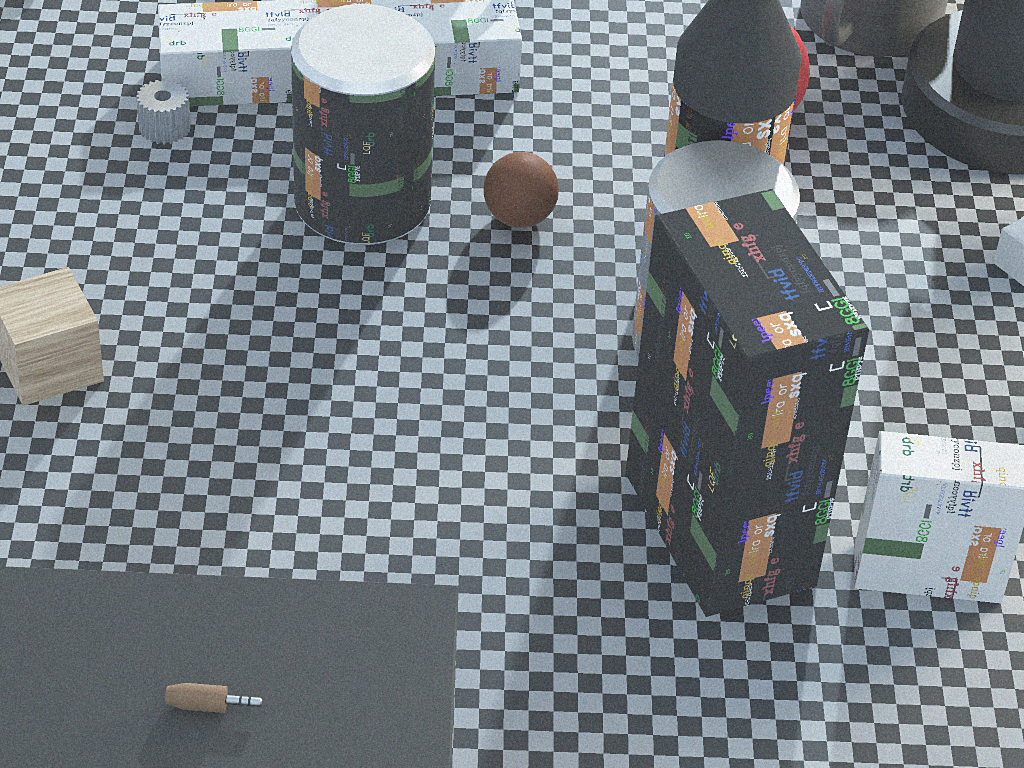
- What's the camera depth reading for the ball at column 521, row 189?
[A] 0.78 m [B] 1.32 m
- [B] 1.32 m
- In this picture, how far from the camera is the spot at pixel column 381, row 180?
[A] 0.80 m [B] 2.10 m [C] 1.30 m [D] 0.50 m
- [C] 1.30 m
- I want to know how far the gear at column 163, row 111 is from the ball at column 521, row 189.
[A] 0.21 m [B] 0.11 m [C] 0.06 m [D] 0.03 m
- [A] 0.21 m
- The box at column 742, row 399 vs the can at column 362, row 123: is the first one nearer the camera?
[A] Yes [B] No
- [A] Yes
